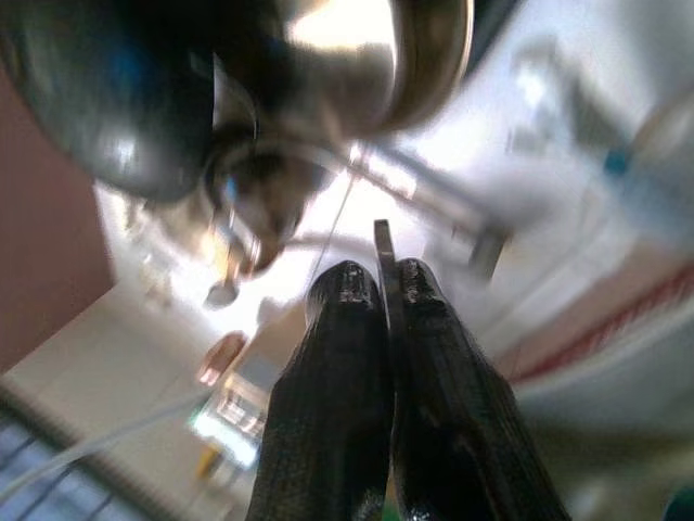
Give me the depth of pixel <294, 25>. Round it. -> About 13 in
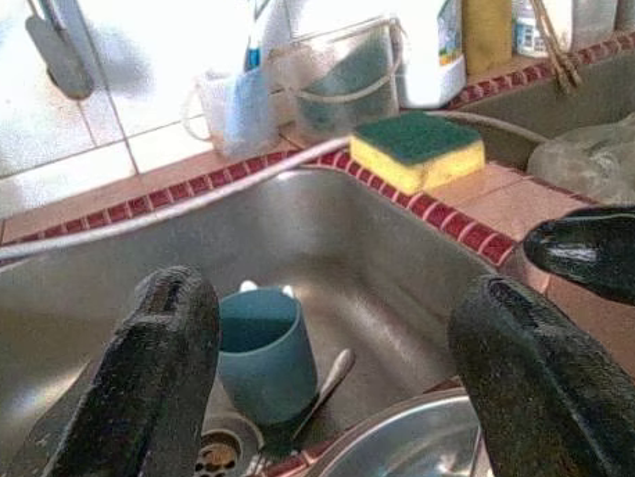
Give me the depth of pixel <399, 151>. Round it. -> About 17 in
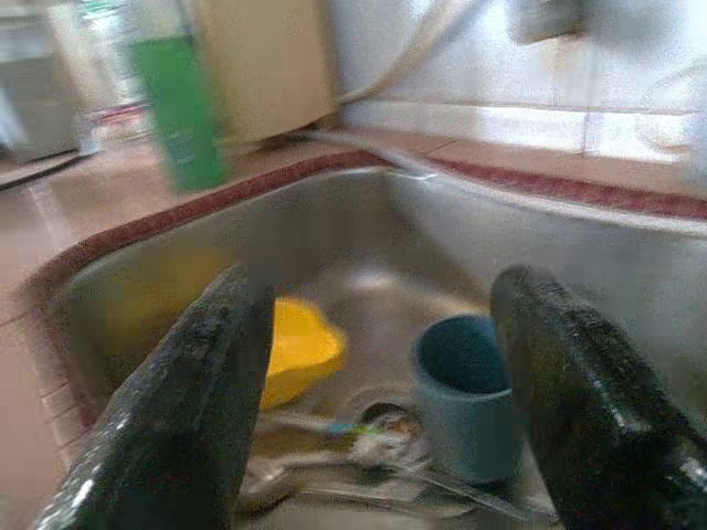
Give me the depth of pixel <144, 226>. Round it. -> About 15 in
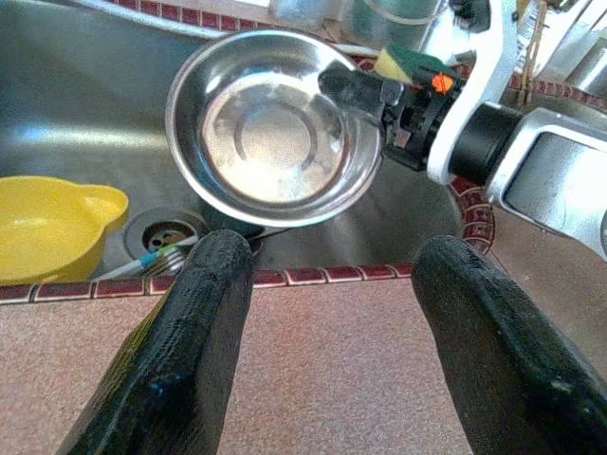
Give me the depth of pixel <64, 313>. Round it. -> About 5 in
